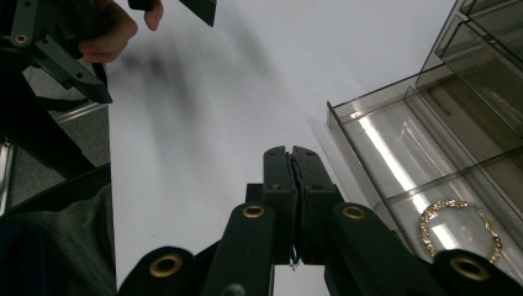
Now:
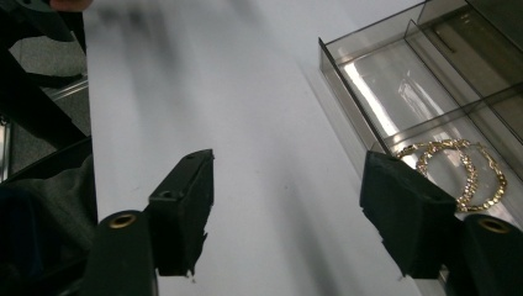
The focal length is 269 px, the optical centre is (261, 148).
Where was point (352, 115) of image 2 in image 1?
[358, 172]
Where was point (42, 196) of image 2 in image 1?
[53, 230]
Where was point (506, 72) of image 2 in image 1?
[496, 137]
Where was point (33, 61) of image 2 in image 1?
[42, 84]
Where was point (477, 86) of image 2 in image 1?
[473, 151]
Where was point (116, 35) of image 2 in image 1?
[137, 81]
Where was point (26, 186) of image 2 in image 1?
[37, 219]
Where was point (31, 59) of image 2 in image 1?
[40, 83]
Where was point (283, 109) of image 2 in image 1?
hidden
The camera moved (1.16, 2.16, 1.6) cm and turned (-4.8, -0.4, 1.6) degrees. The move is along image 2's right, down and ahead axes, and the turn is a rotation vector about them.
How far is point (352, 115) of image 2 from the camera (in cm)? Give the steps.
In image 1: (358, 172)
Lens distortion: small
With the camera's turn undone = (358, 172) rotated by (4.8, 0.4, -1.6) degrees = (360, 147)
Parallax in y = 147 - 115 = 32 px
Pixels from centre = 147 - 148 = -1 px
Depth = (focal length * move down - pixels from centre * move ahead) / parallax = (269 * 2.16 - (-1) * 1.6) / 32 = (581.04 - (-1.6)) / 32 = 582.64 / 32 = 18.2 cm
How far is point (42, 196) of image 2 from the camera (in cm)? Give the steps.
In image 1: (53, 230)
Lens distortion: small
With the camera's turn undone = (53, 230) rotated by (4.8, 0.4, -1.6) degrees = (63, 211)
Parallax in x = 63 - 42 = 21 px
Pixels from centre = 63 - 261 = -198 px
Depth = (focal length * move right - pixels from centre * move ahead) / parallax = (269 * 1.16 - (-198) * 1.6) / 21 = (312.04 - (-316.8)) / 21 = 628.84 / 21 = 29.9 cm
